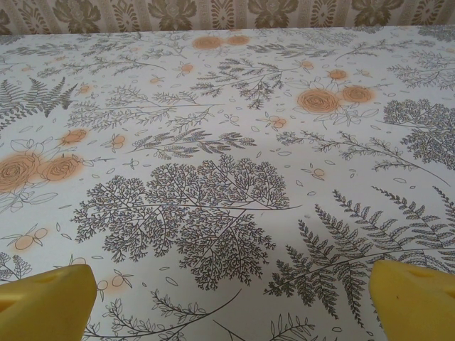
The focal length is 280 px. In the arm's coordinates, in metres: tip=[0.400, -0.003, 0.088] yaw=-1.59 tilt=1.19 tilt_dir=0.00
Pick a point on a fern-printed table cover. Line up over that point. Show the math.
Fern-printed table cover: pixel (231, 175)
Going straight down, the gripper lands at: (239, 330)
Error right in the picture ≈ -0.003 m
Error up in the picture ≈ 0.108 m
Picture right, in the arm's axes = (cos(yaw), sin(yaw)) = (cos(-1.59), sin(-1.59)) = (-0.019, -1.000)
Picture up, in the arm's axes = (-sin(yaw), cos(yaw)) = (1.000, -0.019)
Move = error right * picture right + error up * picture up = -0.003 * (-0.019, -1.000) + 0.108 * (1.000, -0.019) = (0.108, 0.001) m
Target = tip + move = (0.400, -0.003) + (0.108, 0.001) = (0.508, -0.002) m
Distance to move = sqrt(0.108^2 + 0.001^2) = 0.108 m
Lined up before moving (within 0.02 m)? 0.108 >= 0.02, so no
